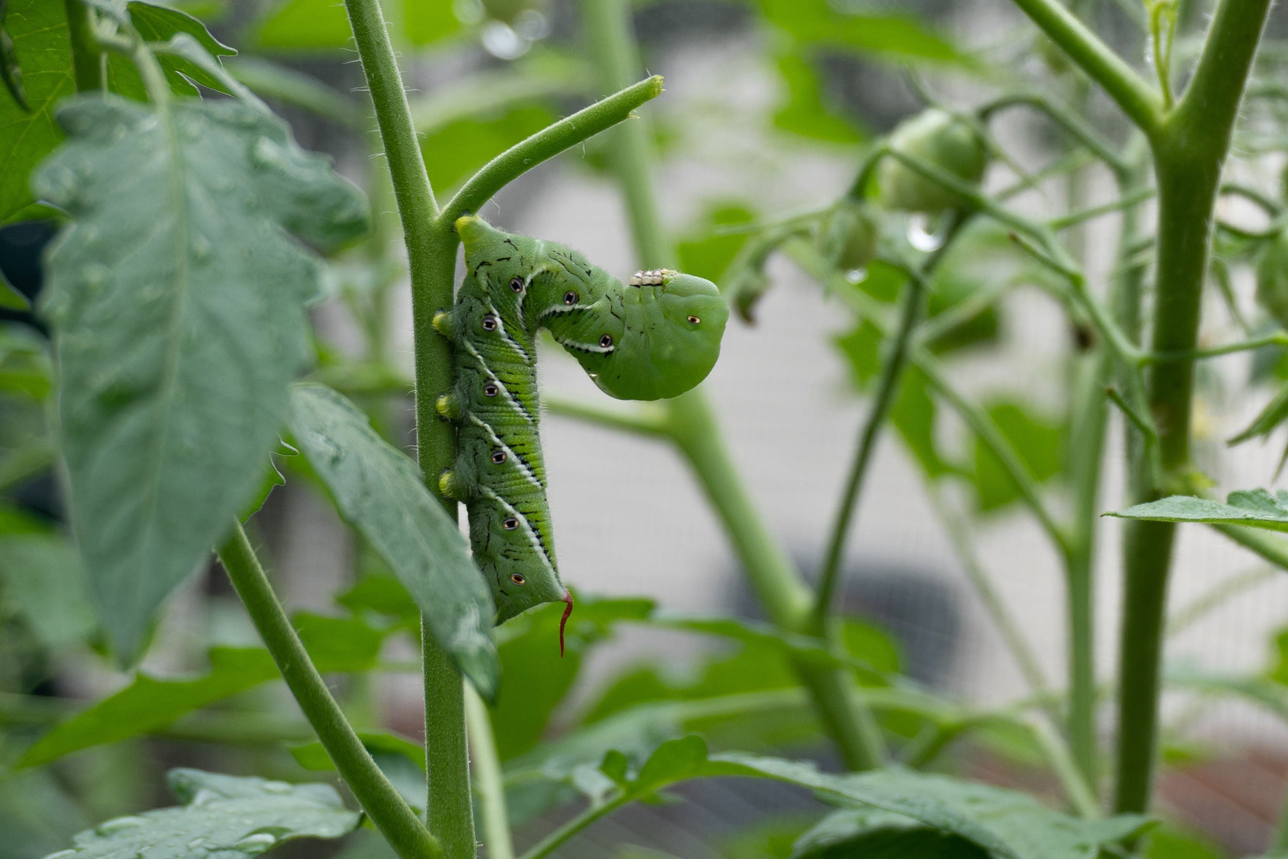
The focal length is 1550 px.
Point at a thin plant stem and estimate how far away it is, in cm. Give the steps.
Position in the image: (875, 423)
Endpoints: (814, 622), (954, 214)
Apparent size = sqrt((954 - 814)**2 + (622 - 214)**2) = 431 px
True size ~ 7.9 cm
Depth = focal length * true size / apparent size = 1550 * 7.9 / 431 = 28.4 cm
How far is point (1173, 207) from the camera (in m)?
0.23
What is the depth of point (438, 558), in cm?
16.2
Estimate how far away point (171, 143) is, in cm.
15.7
